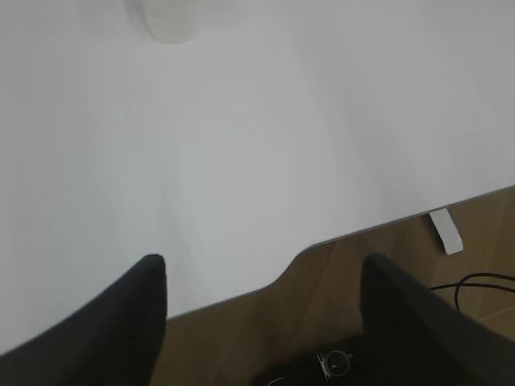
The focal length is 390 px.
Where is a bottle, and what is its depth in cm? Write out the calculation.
Position in the image: (170, 18)
Opposite edges: (147, 22), (195, 22)
Span in the image = 195 - 147 = 48 px
True span ≈ 5.3 cm
Distance from the camera = focal length * true span / span in the image = 390 * 5.3 / 48 = 43.1 cm
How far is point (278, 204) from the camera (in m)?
0.407
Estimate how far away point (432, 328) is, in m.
0.078
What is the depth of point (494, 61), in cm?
52.1
